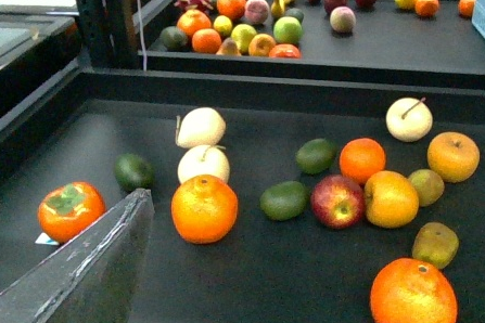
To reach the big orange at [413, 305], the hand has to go right.
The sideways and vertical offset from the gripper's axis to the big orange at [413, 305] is 12.9 centimeters to the right and 35.8 centimeters down.
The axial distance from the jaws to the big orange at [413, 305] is 22.9 centimeters.
